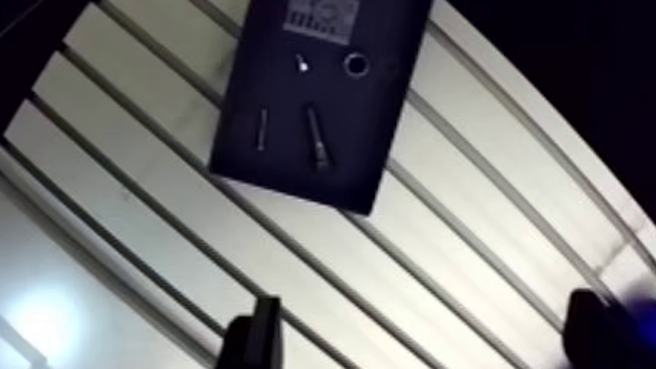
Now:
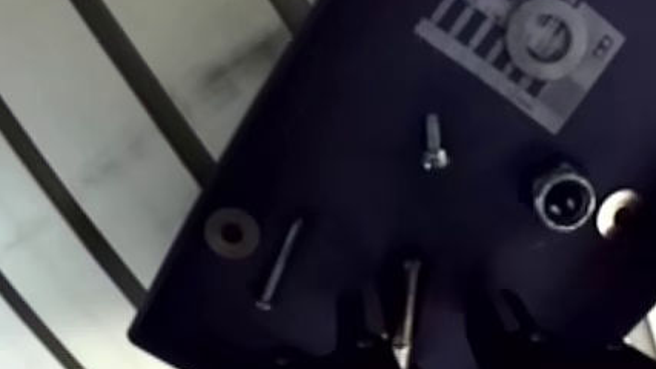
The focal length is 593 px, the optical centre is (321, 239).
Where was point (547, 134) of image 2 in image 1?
[343, 45]
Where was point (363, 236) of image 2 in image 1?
[290, 108]
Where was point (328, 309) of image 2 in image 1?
[287, 145]
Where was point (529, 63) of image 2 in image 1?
[326, 23]
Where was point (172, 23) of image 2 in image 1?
[198, 53]
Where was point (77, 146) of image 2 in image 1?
[170, 113]
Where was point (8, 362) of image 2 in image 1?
[147, 242]
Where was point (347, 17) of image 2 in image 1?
[258, 30]
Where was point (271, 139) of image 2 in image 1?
[244, 82]
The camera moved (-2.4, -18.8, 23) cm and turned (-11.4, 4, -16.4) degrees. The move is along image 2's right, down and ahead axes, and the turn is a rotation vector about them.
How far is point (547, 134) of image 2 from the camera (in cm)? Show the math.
Same point in image 1: (343, 45)
Lens distortion: too large to triangulate
Depth by eye ≈ 15.8 cm
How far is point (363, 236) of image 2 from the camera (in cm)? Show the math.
Same point in image 1: (290, 108)
Lens distortion: small
Corrected for the turn = (290, 108) rotated by (11.4, -4, 16.4) degrees = (304, -32)
Parallax in y = -32 − 236 = -268 px
Pixels from centre = -32 − 239 = -271 px
Depth = (focal length × move down − pixels from centre × move ahead) ÷ parallax = (593 × (-18.8) − (-271) × 23) ÷ (-268) = (-11148.4 − (-6233)) ÷ (-268) = -4915.4 ÷ (-268) = 18.3 cm
